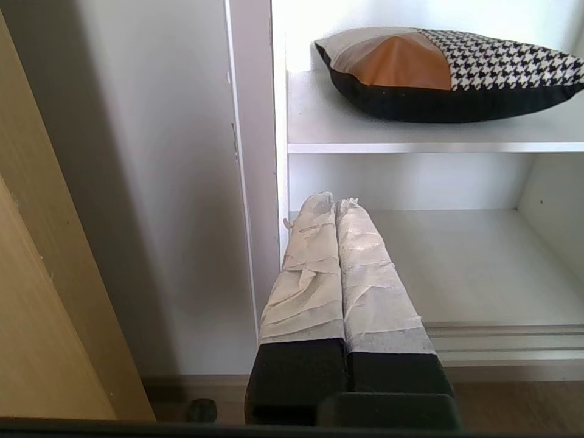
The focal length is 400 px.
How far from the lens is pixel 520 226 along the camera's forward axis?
3.752ft

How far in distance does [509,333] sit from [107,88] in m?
0.878

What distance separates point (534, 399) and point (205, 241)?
2.460 feet

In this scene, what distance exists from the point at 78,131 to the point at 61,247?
274mm

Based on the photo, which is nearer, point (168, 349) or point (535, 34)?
point (168, 349)

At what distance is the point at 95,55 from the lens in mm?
423

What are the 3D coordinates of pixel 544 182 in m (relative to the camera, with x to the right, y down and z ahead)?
(0.698, -0.100, 1.094)

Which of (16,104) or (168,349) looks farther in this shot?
(168,349)

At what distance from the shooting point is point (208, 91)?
458mm

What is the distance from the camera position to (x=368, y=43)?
2.230 ft

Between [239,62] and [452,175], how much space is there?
87.7 centimetres

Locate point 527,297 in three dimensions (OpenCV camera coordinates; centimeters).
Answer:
(55.9, 18.7, 93.4)

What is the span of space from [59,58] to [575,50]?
111.4 cm

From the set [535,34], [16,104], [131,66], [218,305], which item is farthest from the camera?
[535,34]

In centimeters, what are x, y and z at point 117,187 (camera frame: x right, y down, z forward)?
(-22.2, -4.0, 50.9)

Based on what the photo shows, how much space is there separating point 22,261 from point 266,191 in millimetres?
356

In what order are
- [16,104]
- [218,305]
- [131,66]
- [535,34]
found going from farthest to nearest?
[535,34] → [218,305] → [131,66] → [16,104]

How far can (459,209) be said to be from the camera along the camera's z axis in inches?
47.79

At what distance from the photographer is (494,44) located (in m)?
0.684

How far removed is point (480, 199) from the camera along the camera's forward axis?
1.200 meters

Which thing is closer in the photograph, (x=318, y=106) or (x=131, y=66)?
(x=131, y=66)

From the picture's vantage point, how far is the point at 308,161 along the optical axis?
112.9 cm

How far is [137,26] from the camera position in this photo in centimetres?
41.3
